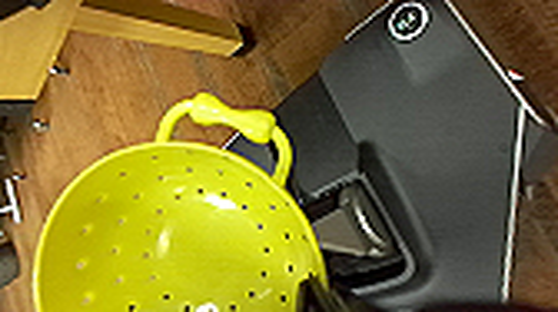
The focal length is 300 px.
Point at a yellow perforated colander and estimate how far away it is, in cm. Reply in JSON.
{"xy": [177, 234], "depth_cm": 14.9}
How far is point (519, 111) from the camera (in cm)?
37.9
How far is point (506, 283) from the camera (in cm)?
39.4
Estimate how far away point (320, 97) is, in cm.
61.8
